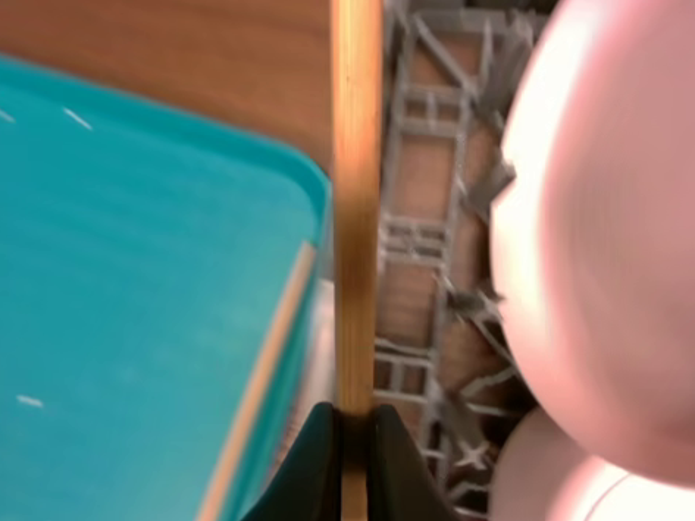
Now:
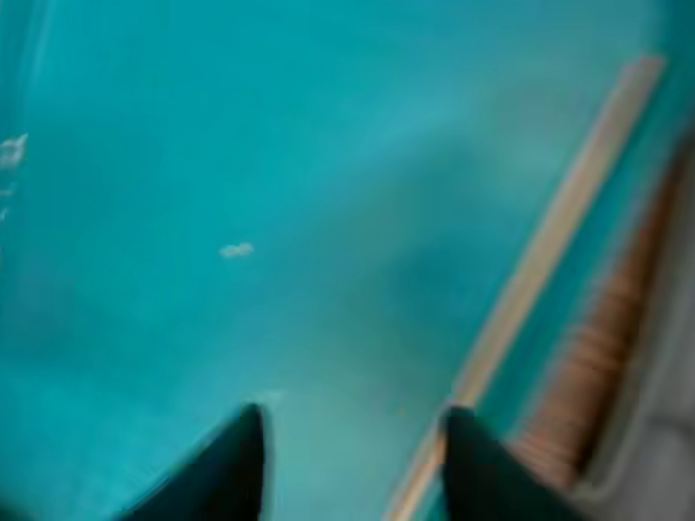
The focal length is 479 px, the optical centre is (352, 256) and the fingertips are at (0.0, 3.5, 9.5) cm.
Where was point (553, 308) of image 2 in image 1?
[272, 412]
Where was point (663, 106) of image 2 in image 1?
[317, 279]
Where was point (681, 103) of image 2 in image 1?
[324, 274]
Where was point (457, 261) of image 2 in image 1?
[202, 400]
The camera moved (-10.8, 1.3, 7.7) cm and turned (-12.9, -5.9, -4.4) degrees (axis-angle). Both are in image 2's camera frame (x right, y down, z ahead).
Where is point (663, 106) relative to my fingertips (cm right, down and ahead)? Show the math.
Same point in image 1: (317, 279)
Lens distortion: small
With the camera's turn undone = (317, 279) rotated by (12.9, 5.9, 4.4) degrees = (369, 169)
Disparity in x = 369 - 663 = -294 px
Pixels from centre = 369 - 352 = 17 px
Depth = (focal length * move right - pixels from centre * move ahead) / disparity = (479 * (-10.8) - 17 * 7.7) / (-294) = (-5173.2 - 130.9) / (-294) = -5304.1 / (-294) = 18.0 cm
Right of the camera = (x - centre x) * depth / focal length = (663 - 352) * 18.0 / 479 = 11.7 cm
Down from the camera = (y - centre y) * depth / focal length = (106 - 256) * 18.0 / 479 = -5.6 cm
Offset = (right, down, depth) - fingertips = (11.7, -5.6, 18.0) - (0.0, 3.5, 9.5) = (11.7, -9.1, 8.5) cm
Is that point where the fingertips would close? no
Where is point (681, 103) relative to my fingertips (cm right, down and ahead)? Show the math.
Same point in image 1: (324, 274)
Lens distortion: small
With the camera's turn undone = (324, 274) rotated by (12.9, 5.9, 4.4) degrees = (376, 165)
Disparity in x = 376 - 681 = -305 px
Pixels from centre = 376 - 352 = 24 px
Depth = (focal length * move right - pixels from centre * move ahead) / disparity = (479 * (-10.8) - 24 * 7.7) / (-305) = (-5173.2 - 184.8) / (-305) = -5358 / (-305) = 17.6 cm
Right of the camera = (x - centre x) * depth / focal length = (681 - 352) * 17.6 / 479 = 12.1 cm
Down from the camera = (y - centre y) * depth / focal length = (103 - 256) * 17.6 / 479 = -5.6 cm
Offset = (right, down, depth) - fingertips = (12.1, -5.6, 17.6) - (0.0, 3.5, 9.5) = (12.1, -9.1, 8.1) cm
Is that point where the fingertips would close? no
